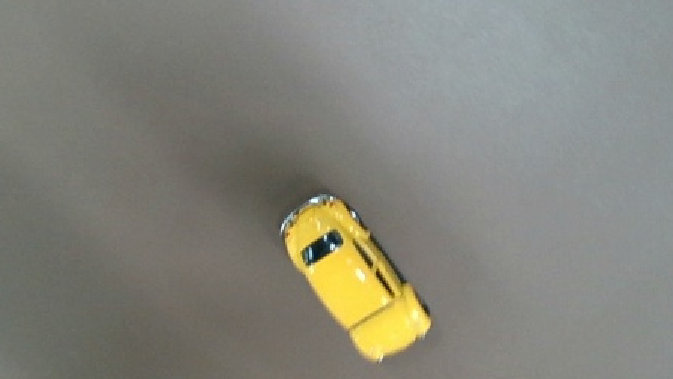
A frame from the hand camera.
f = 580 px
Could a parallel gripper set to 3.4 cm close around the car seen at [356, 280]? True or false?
false
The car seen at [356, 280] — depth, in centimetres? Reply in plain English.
From the viewpoint of this photo, the car seen at [356, 280] is 33.0 cm away.
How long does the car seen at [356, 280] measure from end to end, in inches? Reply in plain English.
The span of the car seen at [356, 280] along its longest direction is 4.2 in.
